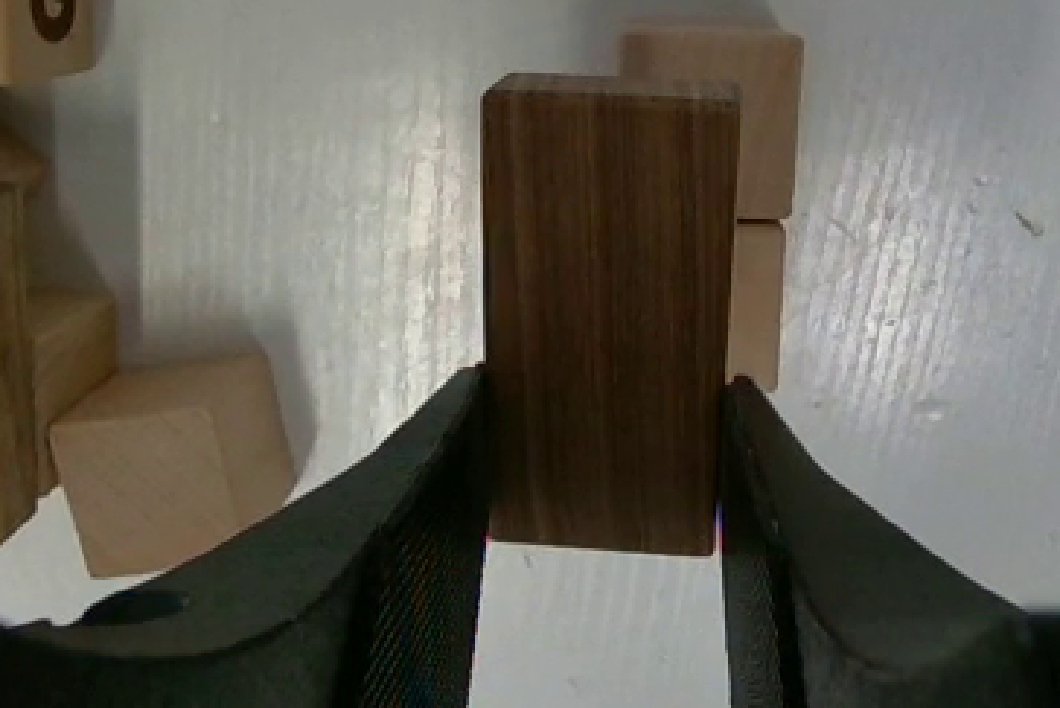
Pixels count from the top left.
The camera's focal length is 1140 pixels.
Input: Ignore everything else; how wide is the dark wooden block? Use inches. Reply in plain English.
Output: For the dark wooden block, the width is 1.2 inches.
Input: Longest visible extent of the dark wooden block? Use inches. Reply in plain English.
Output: The span of the dark wooden block along its longest direction is 2.3 inches.
